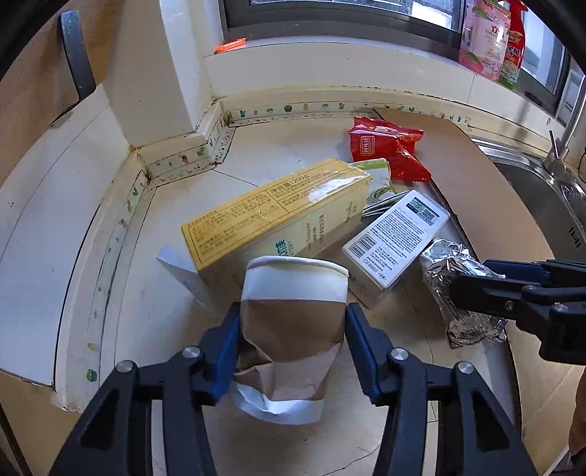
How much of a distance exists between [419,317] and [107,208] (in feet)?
0.921

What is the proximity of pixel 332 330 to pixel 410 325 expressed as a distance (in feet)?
0.236

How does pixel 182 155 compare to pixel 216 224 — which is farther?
pixel 182 155

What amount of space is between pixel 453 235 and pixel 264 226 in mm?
166

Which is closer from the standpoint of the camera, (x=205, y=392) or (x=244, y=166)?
(x=205, y=392)

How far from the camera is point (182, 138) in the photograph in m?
0.222

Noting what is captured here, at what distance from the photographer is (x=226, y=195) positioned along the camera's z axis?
21.6cm

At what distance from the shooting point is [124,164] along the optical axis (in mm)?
206

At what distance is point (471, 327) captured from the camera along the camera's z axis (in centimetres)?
9.9

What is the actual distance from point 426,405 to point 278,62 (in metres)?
0.359

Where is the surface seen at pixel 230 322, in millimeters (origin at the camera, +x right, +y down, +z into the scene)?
(-28, 38, 99)

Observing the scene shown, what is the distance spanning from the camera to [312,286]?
104 mm

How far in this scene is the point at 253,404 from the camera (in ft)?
0.267

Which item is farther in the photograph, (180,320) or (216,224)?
(180,320)

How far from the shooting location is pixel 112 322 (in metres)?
0.142

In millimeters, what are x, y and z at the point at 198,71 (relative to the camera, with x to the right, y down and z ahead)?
(-114, -207, 217)

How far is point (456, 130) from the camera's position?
0.941ft

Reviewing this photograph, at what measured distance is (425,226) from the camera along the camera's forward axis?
14.1cm

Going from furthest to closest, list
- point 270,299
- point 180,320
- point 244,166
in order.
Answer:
point 244,166 > point 180,320 > point 270,299

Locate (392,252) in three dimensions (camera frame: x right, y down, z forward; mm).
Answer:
(59, 8, 130)

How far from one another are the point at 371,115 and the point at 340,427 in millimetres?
369

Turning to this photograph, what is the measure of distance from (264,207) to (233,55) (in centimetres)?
26.0

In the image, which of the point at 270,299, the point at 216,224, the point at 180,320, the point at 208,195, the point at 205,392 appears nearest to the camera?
the point at 205,392
